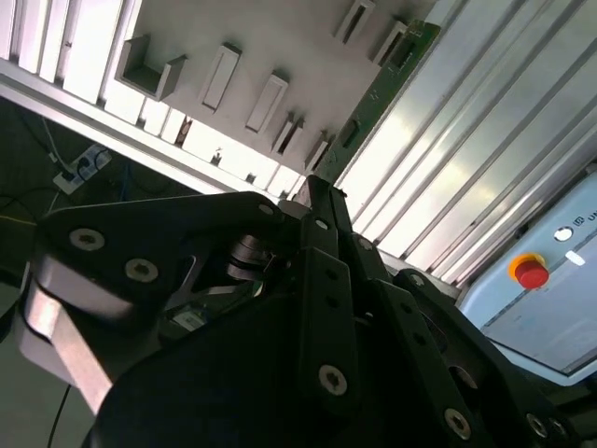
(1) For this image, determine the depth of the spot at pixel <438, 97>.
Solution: 33.7 centimetres
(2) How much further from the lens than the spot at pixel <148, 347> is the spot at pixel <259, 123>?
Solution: 26.7 centimetres
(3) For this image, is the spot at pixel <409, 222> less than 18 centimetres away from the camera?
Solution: No
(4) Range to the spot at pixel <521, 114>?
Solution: 34.3 centimetres
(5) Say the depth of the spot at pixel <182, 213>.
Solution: 9.6 centimetres
